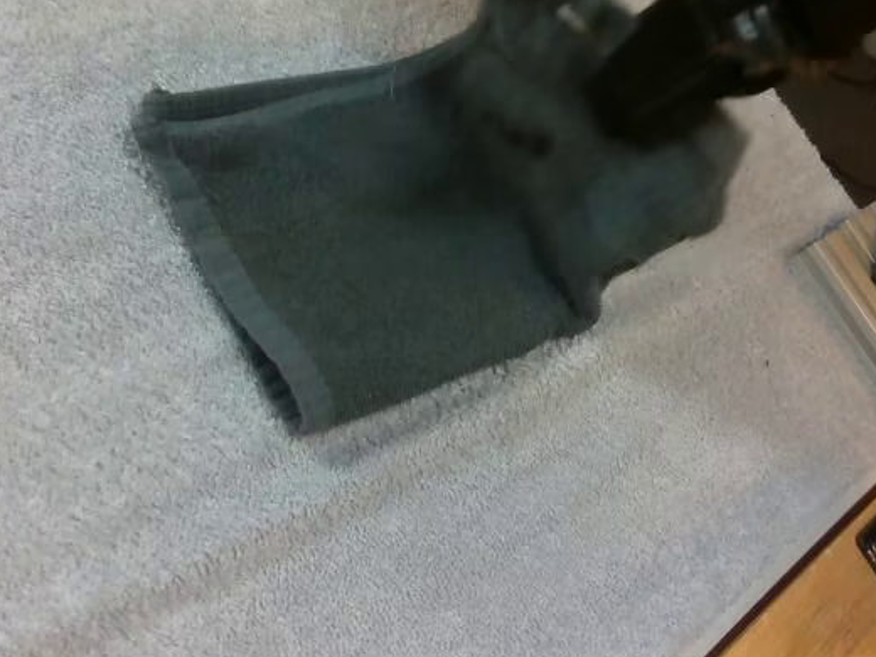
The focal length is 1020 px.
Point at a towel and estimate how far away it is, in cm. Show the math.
Position in the image: (410, 221)
Edges: (408, 60), (527, 351)
Apparent size = √((527 - 408)² + (351 - 60)²) = 314 px
Actual size ≈ 14.7 cm
Depth = focal length · actual size / apparent size = 1020 · 14.7 / 314 = 47.8 cm
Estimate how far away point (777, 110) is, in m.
0.632
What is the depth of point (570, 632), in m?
0.405
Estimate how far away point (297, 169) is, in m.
0.416
